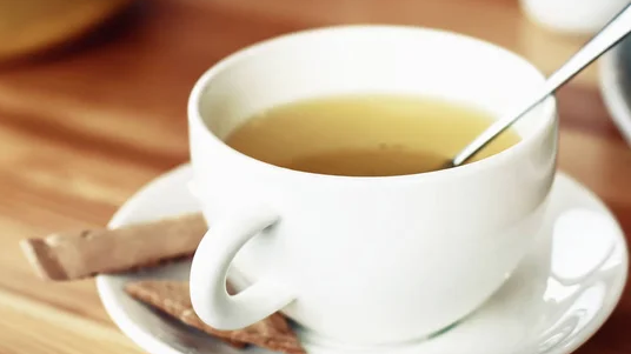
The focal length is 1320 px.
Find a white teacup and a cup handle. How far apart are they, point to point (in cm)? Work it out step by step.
White teacup: at (365, 220), depth ≈ 32.8 cm
Cup handle: at (218, 271), depth ≈ 32.9 cm
Difference in the image plane ≈ 3.9 cm
Depth difference = 32.9 - 32.8 = 0.1 cm
Straight-line distance = √(difference in the image plane² + depth difference²) = √(3.9² + 0.1²) = 3.9 cm
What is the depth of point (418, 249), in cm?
33.3
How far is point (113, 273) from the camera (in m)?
0.381
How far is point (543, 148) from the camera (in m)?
0.344
